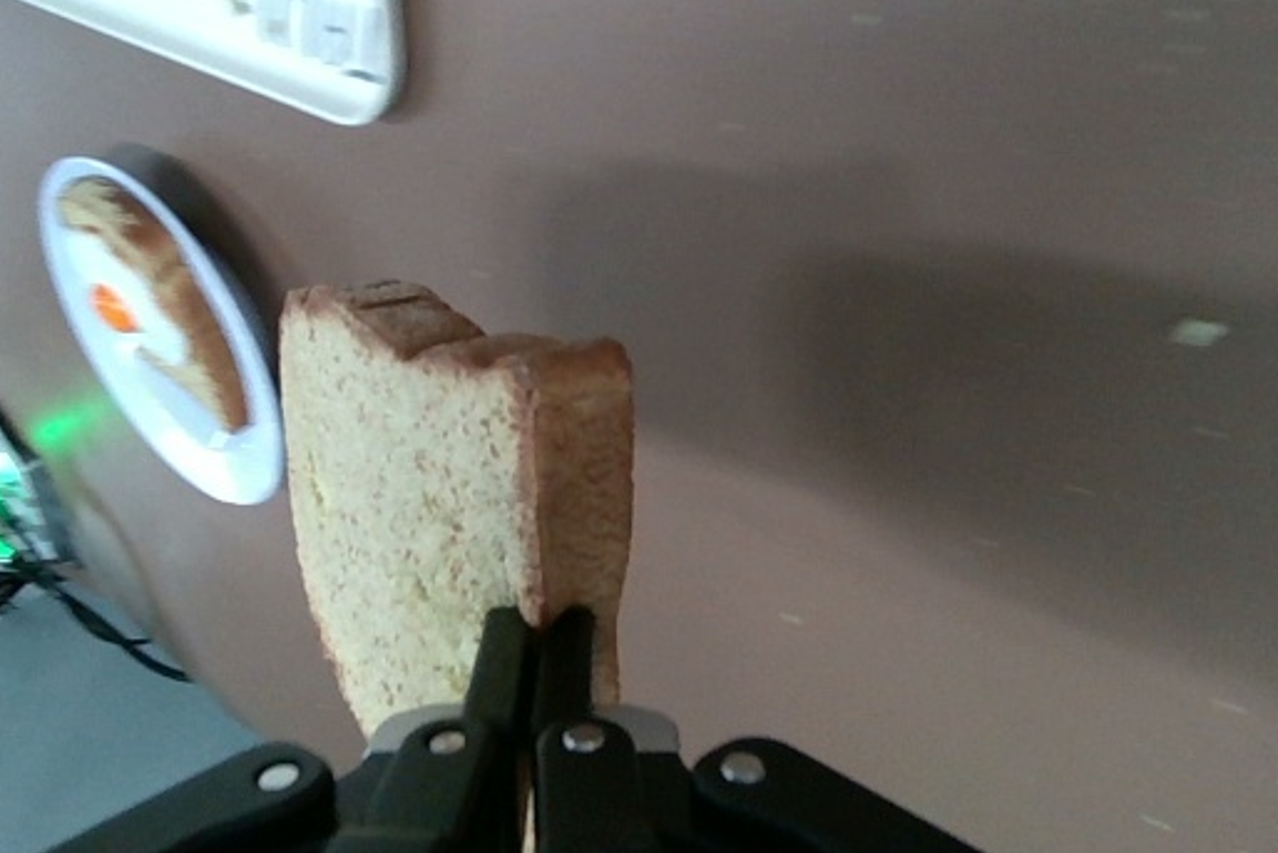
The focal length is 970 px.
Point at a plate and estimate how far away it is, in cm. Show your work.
Position in the image: (237, 466)
Edges: (57, 165), (275, 492)
Span in pixels = √((275 − 57)² + (492 − 165)²) = 393 px
Real span ≈ 21.5 cm
Depth = focal length × real span ÷ span in pixels = 970 × 21.5 ÷ 393 = 53.1 cm
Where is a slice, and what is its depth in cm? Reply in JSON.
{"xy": [458, 453], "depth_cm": 15.9}
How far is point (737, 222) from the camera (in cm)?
30.4
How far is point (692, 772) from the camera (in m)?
0.112
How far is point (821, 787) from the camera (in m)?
0.105
